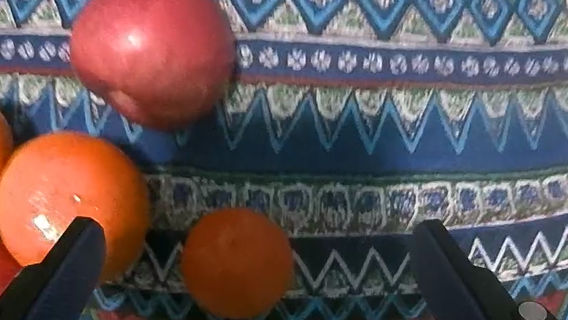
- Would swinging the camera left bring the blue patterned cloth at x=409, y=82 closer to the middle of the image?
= no
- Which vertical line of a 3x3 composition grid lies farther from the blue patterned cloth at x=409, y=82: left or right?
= left
